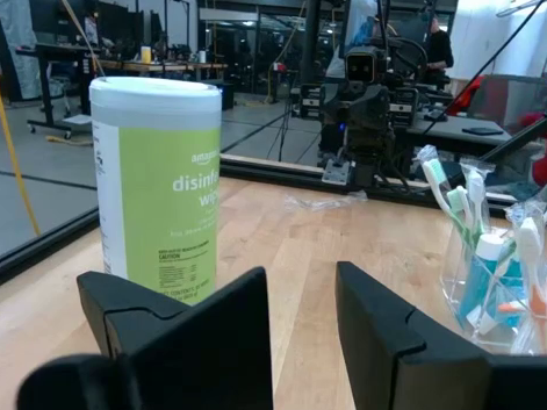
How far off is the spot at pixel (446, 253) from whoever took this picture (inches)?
Around 21.4 inches.

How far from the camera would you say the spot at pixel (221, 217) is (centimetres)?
Around 61.7 centimetres.

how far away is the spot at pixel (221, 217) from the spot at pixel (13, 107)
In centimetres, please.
Around 625.4 centimetres.

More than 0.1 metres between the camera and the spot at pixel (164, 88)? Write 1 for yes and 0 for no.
1

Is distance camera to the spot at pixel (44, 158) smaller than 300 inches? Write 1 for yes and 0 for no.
1

